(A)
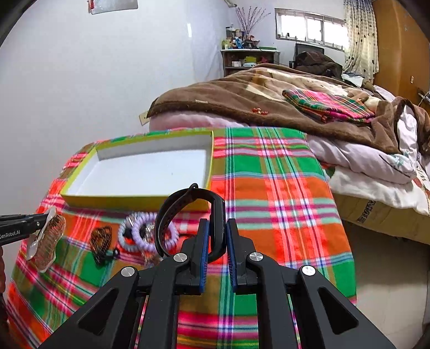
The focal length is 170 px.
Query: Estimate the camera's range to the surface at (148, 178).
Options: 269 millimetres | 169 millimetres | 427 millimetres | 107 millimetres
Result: 269 millimetres
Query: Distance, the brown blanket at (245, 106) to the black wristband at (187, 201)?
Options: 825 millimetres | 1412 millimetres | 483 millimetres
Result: 483 millimetres
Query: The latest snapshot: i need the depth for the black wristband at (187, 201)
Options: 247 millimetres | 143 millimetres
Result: 143 millimetres
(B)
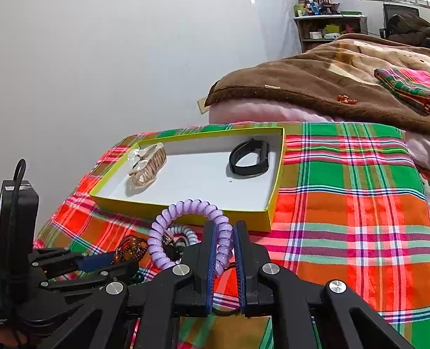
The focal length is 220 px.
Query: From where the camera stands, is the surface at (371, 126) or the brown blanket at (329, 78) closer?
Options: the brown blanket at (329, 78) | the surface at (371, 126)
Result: the surface at (371, 126)
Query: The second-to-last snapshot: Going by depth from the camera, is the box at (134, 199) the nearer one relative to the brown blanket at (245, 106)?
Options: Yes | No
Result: Yes
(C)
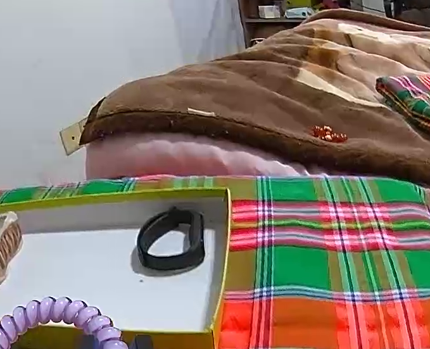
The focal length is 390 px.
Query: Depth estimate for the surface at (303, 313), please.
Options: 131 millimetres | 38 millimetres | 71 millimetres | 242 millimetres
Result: 242 millimetres
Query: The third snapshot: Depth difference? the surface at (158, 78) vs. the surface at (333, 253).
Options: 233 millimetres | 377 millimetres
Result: 377 millimetres
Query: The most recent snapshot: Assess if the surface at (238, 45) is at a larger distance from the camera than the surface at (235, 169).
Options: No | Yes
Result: Yes
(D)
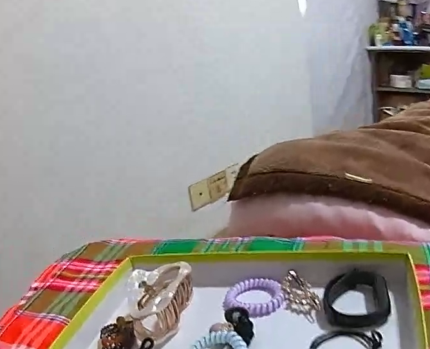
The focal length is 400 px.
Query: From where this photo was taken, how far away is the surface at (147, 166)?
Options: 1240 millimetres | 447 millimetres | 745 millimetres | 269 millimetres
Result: 1240 millimetres
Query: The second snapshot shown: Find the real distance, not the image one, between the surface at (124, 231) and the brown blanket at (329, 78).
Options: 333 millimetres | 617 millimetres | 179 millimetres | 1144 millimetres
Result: 617 millimetres
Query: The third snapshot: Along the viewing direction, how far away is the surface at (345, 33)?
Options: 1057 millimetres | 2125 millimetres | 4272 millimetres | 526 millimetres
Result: 1057 millimetres
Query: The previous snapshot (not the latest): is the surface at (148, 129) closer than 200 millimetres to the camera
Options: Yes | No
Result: No
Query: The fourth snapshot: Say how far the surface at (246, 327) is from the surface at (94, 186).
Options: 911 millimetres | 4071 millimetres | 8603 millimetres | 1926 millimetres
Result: 911 millimetres
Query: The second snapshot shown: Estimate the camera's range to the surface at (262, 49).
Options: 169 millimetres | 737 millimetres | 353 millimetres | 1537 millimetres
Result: 1537 millimetres
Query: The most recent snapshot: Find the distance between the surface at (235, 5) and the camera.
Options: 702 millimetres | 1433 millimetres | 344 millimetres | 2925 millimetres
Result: 1433 millimetres
